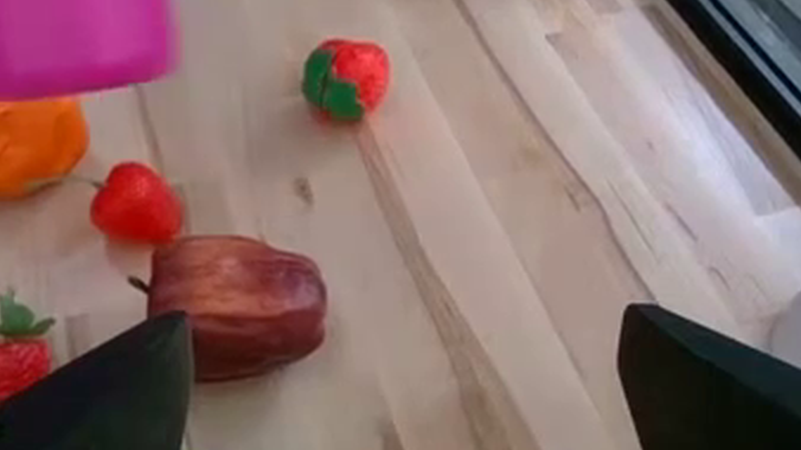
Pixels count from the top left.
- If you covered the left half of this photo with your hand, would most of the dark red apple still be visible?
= no
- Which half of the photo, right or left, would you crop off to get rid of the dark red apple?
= left
